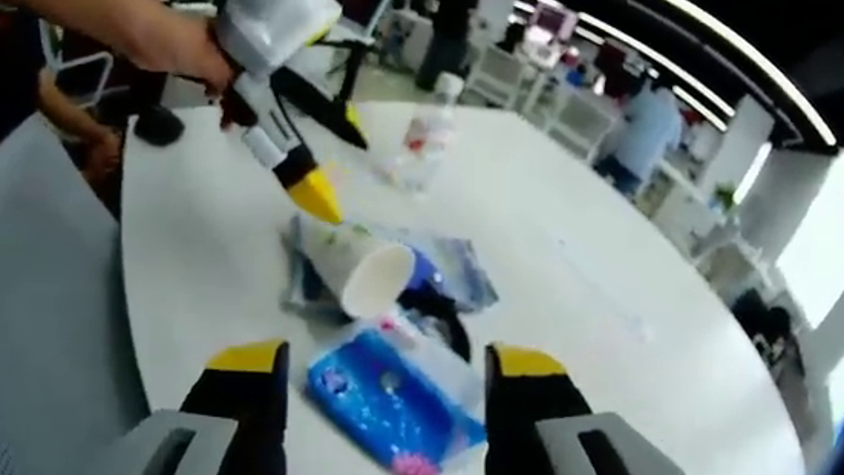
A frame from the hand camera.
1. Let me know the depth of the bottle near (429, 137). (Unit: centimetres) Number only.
42.1
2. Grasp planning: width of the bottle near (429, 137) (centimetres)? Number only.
6.0
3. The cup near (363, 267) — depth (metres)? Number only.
0.243
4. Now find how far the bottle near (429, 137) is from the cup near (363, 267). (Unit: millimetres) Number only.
237
